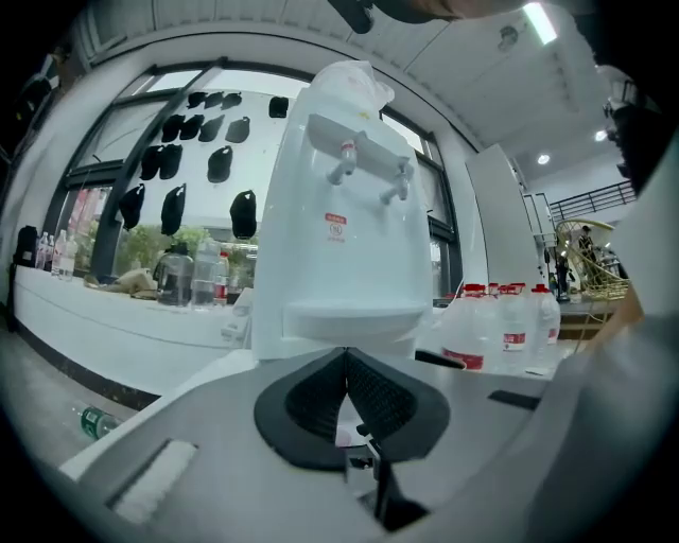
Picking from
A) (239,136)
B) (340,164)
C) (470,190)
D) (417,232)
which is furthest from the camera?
(470,190)

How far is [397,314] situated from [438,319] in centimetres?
61.5

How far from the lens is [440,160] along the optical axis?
1.475 m

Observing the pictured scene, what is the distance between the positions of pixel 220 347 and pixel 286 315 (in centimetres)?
35.9

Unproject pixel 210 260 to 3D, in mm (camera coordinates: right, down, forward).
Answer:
(-417, -35, 430)

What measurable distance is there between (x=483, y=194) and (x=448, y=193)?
14.90 inches

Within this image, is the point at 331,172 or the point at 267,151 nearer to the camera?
the point at 331,172

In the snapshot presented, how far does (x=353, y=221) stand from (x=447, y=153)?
2.142 m

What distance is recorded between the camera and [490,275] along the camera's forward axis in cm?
107.2

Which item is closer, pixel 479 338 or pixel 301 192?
pixel 301 192

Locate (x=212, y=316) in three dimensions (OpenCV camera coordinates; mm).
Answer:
(-354, 126, 365)

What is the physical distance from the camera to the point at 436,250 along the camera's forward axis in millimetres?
1415

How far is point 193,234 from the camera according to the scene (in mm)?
625

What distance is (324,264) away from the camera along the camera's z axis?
21.1 cm

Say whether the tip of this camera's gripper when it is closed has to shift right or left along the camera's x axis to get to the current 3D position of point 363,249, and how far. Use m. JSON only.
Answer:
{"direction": "right", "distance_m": 0.027}

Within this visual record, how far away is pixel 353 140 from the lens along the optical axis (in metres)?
0.200

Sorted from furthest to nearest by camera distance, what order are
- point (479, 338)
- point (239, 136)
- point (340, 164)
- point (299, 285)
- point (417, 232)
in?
1. point (239, 136)
2. point (479, 338)
3. point (417, 232)
4. point (340, 164)
5. point (299, 285)

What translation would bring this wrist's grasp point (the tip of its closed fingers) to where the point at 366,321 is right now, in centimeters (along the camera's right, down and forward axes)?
(2.2, 0.5, 6.9)

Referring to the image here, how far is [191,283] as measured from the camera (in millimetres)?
451

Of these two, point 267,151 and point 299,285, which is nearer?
point 299,285

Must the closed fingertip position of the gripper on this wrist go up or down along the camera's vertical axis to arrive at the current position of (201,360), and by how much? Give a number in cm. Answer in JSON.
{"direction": "down", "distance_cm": 18.9}

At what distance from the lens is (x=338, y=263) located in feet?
0.728

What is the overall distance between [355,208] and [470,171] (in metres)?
1.835

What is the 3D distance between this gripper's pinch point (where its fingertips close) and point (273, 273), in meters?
0.102

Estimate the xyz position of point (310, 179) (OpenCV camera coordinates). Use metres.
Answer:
(-0.045, -0.134, 0.214)

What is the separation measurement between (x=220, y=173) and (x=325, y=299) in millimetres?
997

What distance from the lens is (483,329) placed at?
45.0cm
